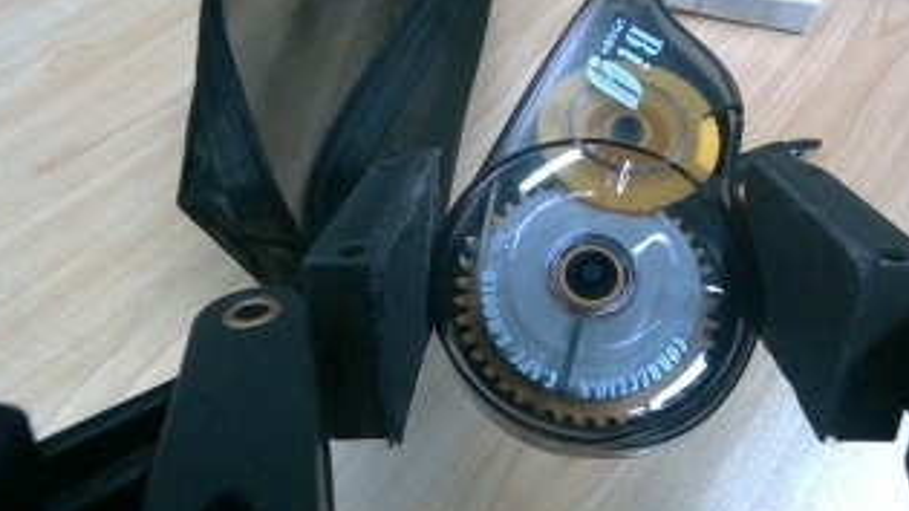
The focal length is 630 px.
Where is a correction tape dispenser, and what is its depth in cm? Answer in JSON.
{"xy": [595, 252], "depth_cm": 9.2}
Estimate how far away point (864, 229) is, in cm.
7.9
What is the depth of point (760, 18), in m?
0.284
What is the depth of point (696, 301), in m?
0.091
